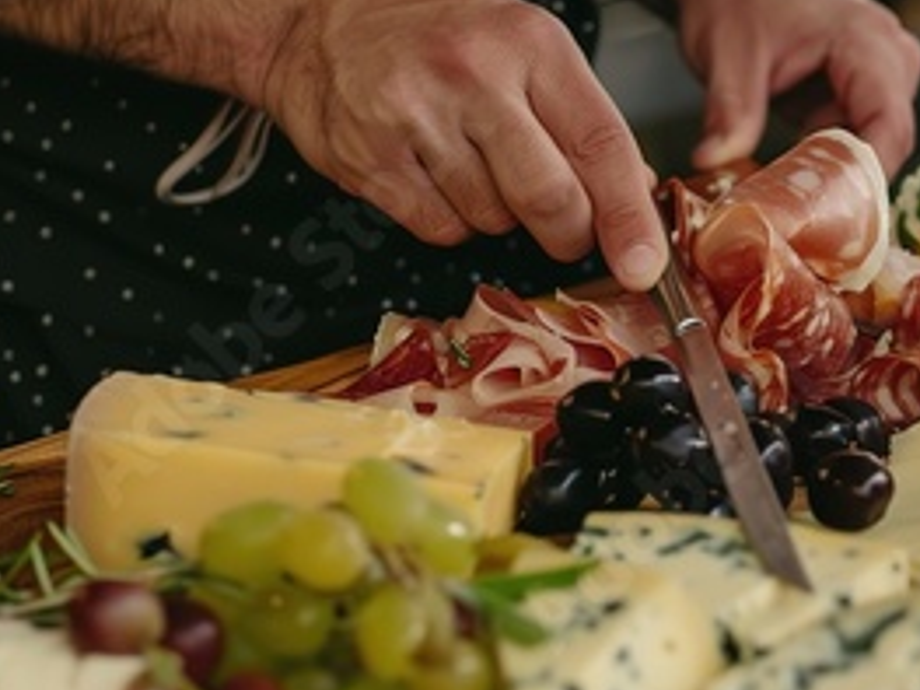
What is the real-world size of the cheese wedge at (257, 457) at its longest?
Estimated 6.3 inches.
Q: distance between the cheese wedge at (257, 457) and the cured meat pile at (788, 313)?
~9.4 inches
